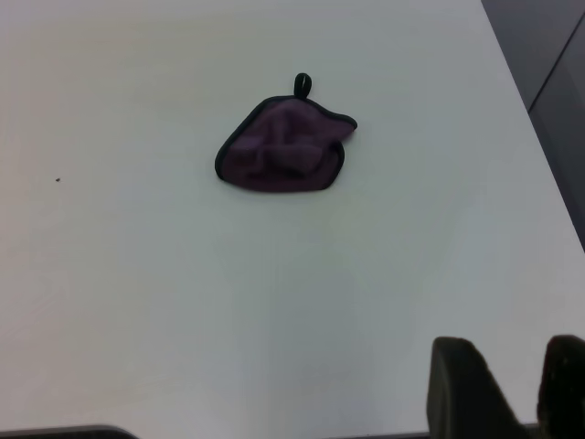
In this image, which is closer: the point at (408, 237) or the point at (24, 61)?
point at (408, 237)
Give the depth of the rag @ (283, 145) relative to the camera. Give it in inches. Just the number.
22.4
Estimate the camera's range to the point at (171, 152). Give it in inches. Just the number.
24.0
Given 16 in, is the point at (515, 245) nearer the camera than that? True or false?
false
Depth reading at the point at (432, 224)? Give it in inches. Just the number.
22.4
